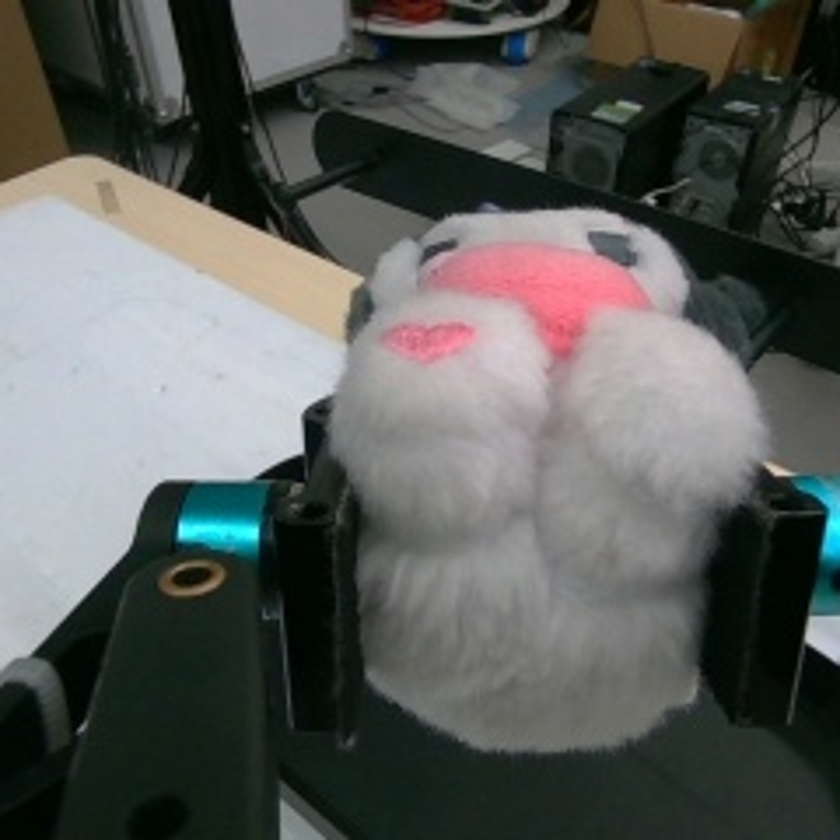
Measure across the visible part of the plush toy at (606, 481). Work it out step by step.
True size ≈ 4.2 cm
Opposite edges: (351, 481), (750, 481)
Apparent size = 750 - 351 = 399 px
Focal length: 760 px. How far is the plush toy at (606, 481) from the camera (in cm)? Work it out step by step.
Depth = focal length · true size / apparent size = 760 · 4.2 / 399 = 8.0 cm
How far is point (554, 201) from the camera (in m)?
0.204
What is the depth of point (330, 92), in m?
2.554
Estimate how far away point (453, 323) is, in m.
0.084
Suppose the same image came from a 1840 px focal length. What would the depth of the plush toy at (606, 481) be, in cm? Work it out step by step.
Depth = focal length · true size / apparent size = 1840 · 4.2 / 399 = 19.4 cm
